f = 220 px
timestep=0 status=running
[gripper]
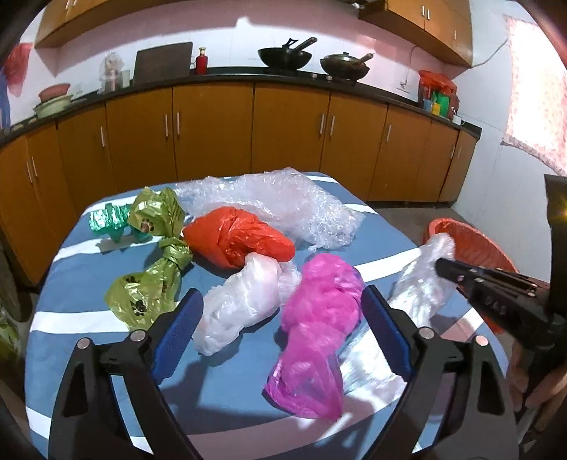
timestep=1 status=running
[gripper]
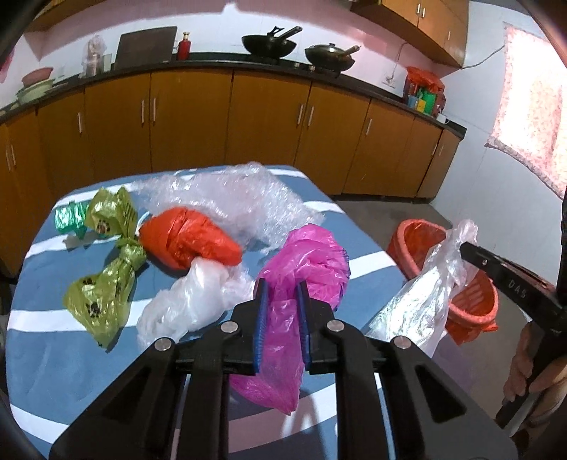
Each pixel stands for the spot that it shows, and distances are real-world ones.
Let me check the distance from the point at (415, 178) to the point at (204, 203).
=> My estimate is 1.744 m.
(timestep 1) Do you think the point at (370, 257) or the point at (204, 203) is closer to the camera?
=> The point at (204, 203).
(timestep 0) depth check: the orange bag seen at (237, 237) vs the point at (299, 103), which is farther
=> I'd go with the point at (299, 103).
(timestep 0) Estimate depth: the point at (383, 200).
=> The depth is 1.402 m.
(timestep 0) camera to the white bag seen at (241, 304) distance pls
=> About 0.158 m from the camera.
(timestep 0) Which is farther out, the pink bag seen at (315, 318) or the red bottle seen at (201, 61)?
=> The red bottle is farther.
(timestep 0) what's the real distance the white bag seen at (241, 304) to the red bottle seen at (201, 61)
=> I'd say 1.512 m.
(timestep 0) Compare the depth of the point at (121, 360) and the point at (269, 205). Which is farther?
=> The more distant is the point at (269, 205).
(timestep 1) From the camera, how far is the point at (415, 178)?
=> Looks like 1.483 m.
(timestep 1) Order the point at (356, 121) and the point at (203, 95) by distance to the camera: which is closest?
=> The point at (203, 95) sits closer.
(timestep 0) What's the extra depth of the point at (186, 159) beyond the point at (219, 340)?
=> The point at (186, 159) sits 0.830 m further back.
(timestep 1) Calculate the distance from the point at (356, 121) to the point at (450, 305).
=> Looks like 1.126 m.
